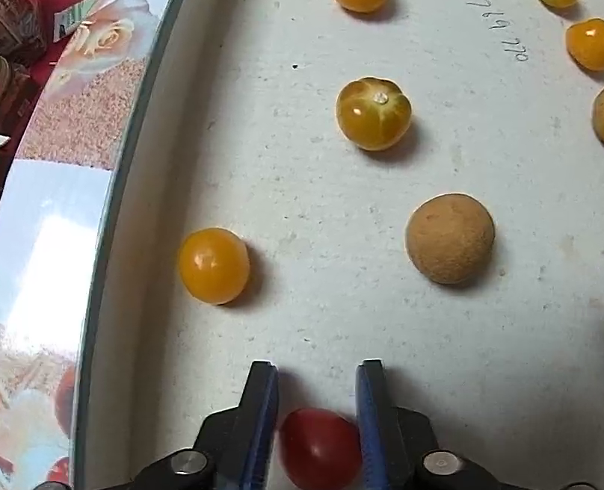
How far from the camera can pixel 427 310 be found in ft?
0.434

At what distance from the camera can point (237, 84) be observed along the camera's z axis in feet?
0.507

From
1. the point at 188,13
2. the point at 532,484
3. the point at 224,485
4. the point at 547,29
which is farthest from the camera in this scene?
the point at 547,29

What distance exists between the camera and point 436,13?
0.161m

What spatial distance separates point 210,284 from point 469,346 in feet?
0.254

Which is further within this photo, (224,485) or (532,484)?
(532,484)

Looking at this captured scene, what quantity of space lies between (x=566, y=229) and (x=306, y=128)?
94mm

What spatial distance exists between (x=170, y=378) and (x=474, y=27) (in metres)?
0.168

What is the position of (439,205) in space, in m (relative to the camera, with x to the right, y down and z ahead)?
(0.037, -0.011, 0.120)

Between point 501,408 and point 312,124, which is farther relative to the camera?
point 312,124

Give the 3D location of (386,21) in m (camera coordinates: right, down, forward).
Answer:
(0.032, -0.086, 0.160)

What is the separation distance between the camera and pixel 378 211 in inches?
5.52

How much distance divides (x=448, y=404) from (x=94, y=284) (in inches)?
4.06

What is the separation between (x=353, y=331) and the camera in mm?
132

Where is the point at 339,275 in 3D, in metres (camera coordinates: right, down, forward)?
(0.011, 0.009, 0.136)

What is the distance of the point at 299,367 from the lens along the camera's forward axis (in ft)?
0.426

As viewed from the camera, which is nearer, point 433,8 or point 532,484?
point 532,484

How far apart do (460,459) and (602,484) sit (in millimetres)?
92

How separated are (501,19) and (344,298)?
13.1cm

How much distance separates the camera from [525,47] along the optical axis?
157 mm

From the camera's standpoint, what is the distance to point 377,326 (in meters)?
0.132

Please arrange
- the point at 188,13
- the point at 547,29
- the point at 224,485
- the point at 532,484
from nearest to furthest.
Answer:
the point at 224,485 → the point at 532,484 → the point at 188,13 → the point at 547,29

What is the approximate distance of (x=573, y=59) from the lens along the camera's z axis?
0.511ft
